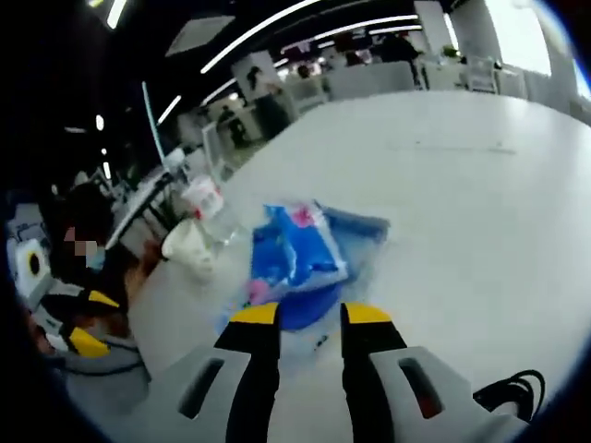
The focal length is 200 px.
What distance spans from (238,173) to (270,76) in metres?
3.525

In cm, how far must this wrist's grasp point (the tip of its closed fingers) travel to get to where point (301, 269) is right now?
4.8

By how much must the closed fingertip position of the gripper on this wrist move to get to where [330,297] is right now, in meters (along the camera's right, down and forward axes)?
(0.013, 0.018, 0.039)

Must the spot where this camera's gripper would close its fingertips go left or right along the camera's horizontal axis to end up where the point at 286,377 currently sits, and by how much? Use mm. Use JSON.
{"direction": "left", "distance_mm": 26}

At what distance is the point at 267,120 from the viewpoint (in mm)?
3223

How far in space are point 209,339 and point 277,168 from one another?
38.8 cm

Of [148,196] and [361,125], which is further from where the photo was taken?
[361,125]

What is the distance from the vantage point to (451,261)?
0.491 feet

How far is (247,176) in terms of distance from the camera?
19.85 inches

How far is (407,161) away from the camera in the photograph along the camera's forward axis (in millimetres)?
292

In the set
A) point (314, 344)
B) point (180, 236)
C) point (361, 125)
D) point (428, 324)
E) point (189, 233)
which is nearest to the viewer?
point (428, 324)

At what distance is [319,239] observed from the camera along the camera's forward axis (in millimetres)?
217

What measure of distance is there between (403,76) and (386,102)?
1.034 feet

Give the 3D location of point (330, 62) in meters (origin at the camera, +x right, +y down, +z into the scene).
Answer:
(0.446, -2.588, 2.498)

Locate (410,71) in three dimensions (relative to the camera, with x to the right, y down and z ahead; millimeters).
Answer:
(515, -701, 639)

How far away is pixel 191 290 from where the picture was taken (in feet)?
0.863

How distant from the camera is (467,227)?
163 millimetres

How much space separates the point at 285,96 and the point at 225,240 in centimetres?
342.1

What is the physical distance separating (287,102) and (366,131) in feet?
10.417

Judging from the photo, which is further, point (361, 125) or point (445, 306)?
point (361, 125)

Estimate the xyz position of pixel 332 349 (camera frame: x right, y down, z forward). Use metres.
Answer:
(0.026, 0.115, 0.141)

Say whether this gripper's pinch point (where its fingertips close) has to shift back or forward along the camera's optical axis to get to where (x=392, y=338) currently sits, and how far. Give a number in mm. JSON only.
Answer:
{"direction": "back", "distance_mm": 58}

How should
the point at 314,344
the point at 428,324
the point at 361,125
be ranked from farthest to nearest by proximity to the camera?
1. the point at 361,125
2. the point at 314,344
3. the point at 428,324

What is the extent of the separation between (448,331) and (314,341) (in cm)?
12.0

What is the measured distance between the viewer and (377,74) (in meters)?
0.726

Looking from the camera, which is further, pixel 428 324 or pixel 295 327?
pixel 295 327

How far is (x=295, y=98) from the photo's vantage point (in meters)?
2.437
